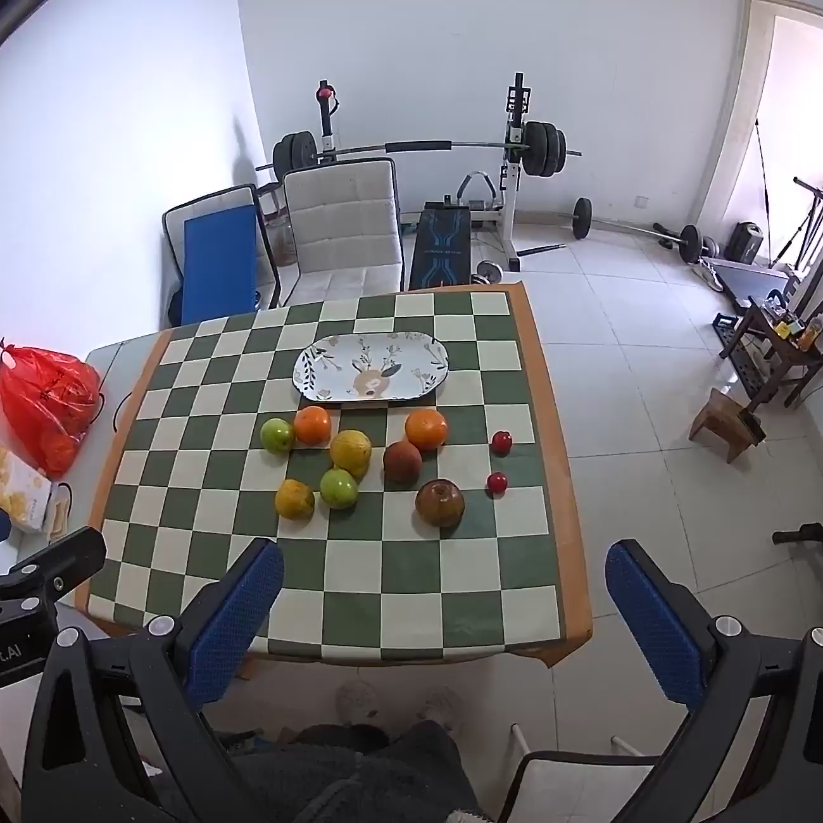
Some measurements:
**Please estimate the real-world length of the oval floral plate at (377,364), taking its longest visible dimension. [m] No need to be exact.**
About 0.28 m

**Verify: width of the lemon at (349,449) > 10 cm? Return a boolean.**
False

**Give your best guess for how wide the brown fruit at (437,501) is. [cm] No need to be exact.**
About 7 cm

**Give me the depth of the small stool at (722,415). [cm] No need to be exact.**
About 126 cm

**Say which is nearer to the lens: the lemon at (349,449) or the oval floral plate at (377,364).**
The lemon

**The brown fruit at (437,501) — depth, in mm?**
About 497 mm

